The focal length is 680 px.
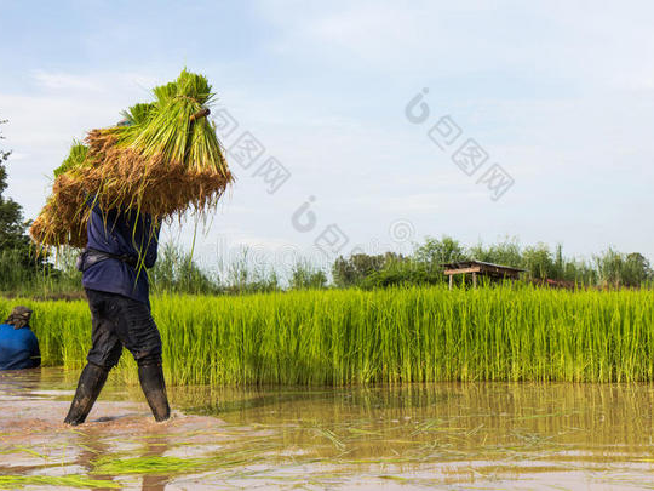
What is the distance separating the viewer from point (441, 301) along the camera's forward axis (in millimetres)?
7523

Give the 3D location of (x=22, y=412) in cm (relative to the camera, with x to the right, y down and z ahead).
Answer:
(-246, 135, 553)

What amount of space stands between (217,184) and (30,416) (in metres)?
2.53

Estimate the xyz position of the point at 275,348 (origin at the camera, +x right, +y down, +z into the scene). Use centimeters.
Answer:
(-54, 109, 716)

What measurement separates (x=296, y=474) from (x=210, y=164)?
6.87ft

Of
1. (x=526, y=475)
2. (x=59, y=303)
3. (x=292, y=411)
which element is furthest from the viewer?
(x=59, y=303)

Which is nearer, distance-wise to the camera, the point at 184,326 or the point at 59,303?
the point at 184,326

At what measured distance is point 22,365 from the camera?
30.7 feet

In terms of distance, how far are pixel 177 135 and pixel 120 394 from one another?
10.7 feet

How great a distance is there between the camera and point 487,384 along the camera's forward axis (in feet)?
22.6

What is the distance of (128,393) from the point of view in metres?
6.74

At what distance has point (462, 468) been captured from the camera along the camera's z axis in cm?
323

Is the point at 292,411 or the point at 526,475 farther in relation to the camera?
the point at 292,411

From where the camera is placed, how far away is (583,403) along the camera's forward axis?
5.49 metres

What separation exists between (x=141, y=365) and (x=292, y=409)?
4.57 ft

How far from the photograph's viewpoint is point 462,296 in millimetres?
7646

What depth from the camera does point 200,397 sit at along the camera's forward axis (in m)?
6.37

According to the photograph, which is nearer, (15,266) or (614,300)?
(614,300)

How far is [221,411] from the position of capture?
542 cm

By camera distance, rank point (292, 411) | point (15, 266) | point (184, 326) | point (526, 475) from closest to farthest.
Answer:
point (526, 475)
point (292, 411)
point (184, 326)
point (15, 266)

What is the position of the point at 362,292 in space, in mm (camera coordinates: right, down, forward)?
(420, 554, 7922)

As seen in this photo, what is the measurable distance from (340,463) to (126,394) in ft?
12.7

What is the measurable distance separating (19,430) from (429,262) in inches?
575
